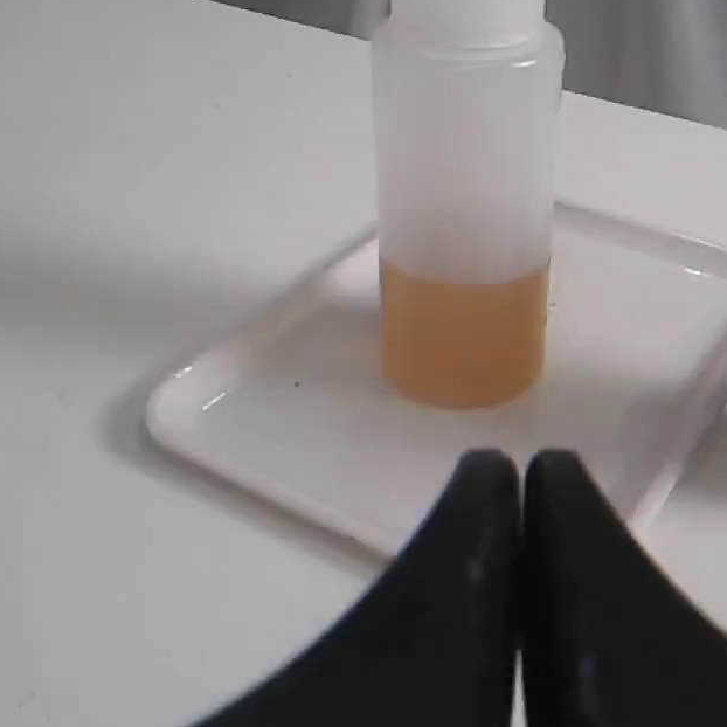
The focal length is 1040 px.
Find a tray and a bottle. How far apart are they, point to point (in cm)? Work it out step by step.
Tray: pixel (278, 410), depth ≈ 40.3 cm
Bottle: pixel (470, 54), depth ≈ 34.0 cm
Offset across the image ≈ 14.4 cm
Depth offset = 40.3 − 34.0 = 6.3 cm
Distance = √(offset across the image² + depth offset²) = √(14.4² + 6.3²) = 15.7 cm
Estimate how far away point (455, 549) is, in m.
0.093
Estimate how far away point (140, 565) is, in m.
0.334
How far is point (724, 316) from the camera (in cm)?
49.1
